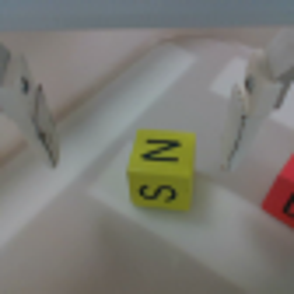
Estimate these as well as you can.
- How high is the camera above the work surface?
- 195 mm
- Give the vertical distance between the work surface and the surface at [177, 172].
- 34 mm
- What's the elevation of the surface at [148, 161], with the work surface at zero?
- 34 mm
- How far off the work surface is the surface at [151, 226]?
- 0 mm
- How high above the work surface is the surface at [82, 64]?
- 17 mm
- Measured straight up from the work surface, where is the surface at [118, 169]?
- 0 mm
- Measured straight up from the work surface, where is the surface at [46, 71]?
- 31 mm
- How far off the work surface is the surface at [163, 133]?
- 34 mm
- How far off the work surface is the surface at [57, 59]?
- 35 mm
